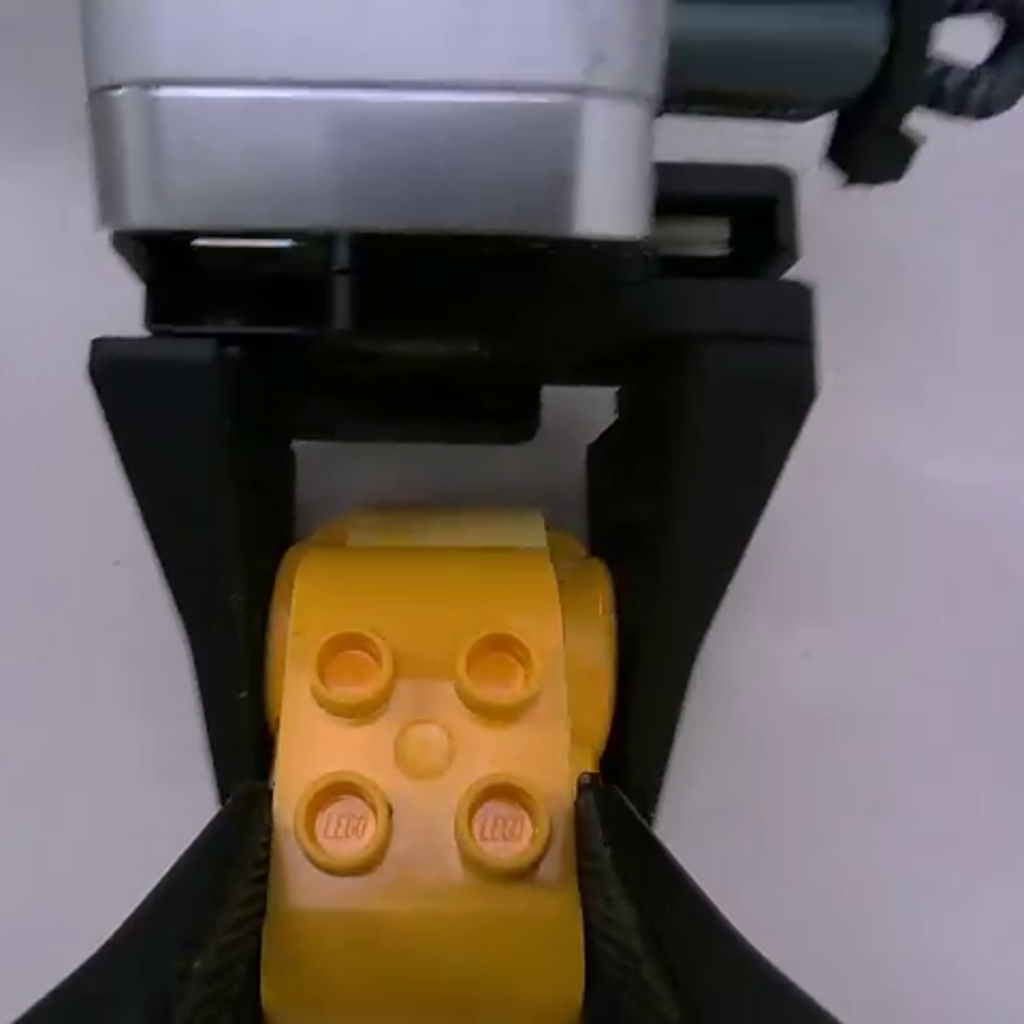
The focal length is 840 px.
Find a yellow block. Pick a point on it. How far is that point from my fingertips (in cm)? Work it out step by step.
Where the fingertips would meet: at (420, 828), depth ≈ 9.5 cm
Yellow block: at (442, 641), depth ≈ 9.3 cm
Forward = object depth − fingertip depth = 9.3 − 9.5 = -0.2 cm
Right of the fingertips ≈ 0.2 cm
Down from the fingertips ≈ -2.2 cm
Distance = √(forward² + right² + down²) = √((-0.2)² + 0.2² + (-2.2)²) = 2.2 cm
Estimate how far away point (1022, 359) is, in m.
0.21
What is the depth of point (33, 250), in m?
0.23
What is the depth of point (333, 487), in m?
0.19
